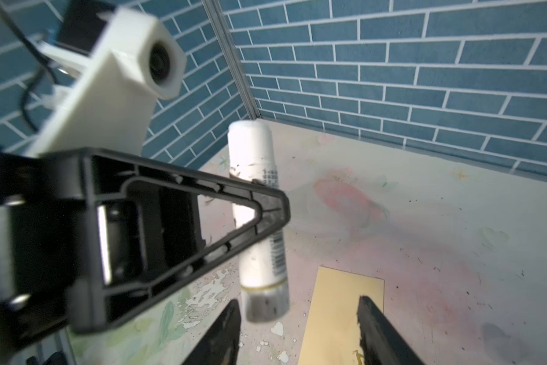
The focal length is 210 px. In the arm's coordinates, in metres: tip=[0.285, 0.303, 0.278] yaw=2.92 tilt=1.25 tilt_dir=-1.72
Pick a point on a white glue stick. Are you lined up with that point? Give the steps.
White glue stick: at (260, 263)
Spot straight below the gripper: below the picture
Error right in the picture ≈ -0.014 m
Error up in the picture ≈ 0.016 m
Picture right, in the arm's axes = (cos(yaw), sin(yaw)) = (cos(2.92), sin(2.92)) = (-0.976, 0.220)
Picture up, in the arm's axes = (-sin(yaw), cos(yaw)) = (-0.220, -0.976)
Move = error right × picture right + error up × picture up = -0.014 × (-0.976, 0.220) + 0.016 × (-0.220, -0.976) = (0.010, -0.019) m
Goal = tip + move = (0.285, 0.303) + (0.010, -0.019) = (0.295, 0.284) m
Distance to move = √(0.010² + (-0.019)²) = 0.021 m
Lined up (within 0.02 m)? 0.021 ≥ 0.02, so no
